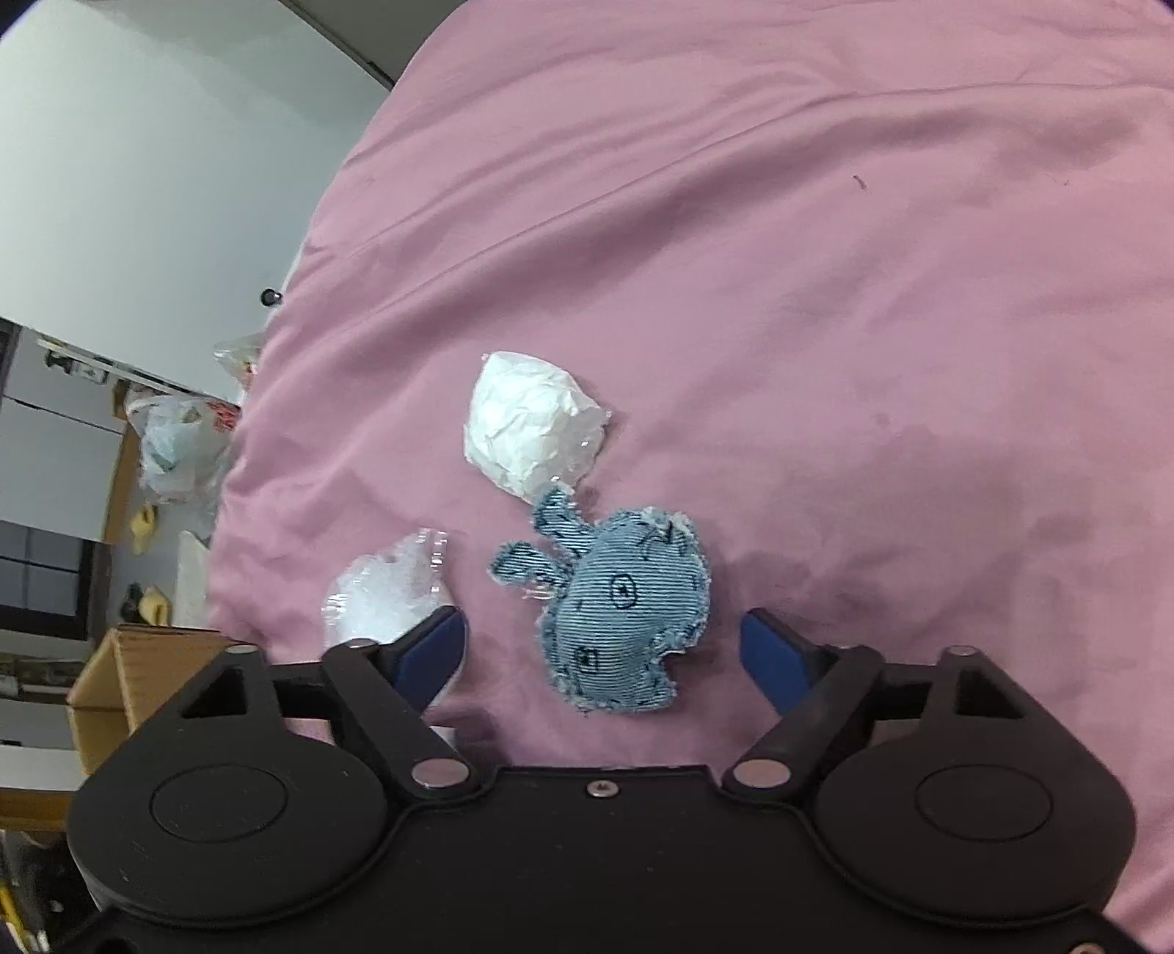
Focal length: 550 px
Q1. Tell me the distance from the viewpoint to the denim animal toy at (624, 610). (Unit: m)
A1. 0.140 meters

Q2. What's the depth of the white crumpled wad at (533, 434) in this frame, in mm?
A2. 162 millimeters

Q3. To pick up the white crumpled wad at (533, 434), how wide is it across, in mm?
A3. 45 millimeters

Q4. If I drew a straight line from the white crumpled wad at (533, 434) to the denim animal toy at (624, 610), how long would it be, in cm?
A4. 5.9 centimeters

